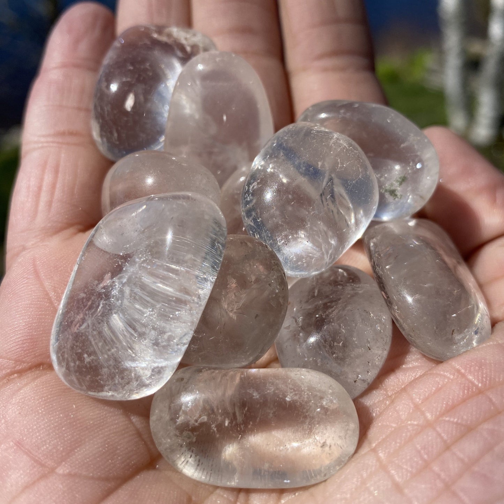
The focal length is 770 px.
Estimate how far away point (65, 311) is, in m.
0.143
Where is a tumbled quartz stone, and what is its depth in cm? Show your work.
Pixel: (254, 426)
Edges: (150, 421), (357, 432)
Apparent size = √((357 − 150)² + (432 − 421)²) = 207 px
True size ≈ 3.8 cm
Distance = focal length × true size ÷ apparent size = 770 × 3.8 ÷ 207 = 14.1 cm
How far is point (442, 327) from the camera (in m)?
0.151
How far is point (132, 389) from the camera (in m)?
0.141
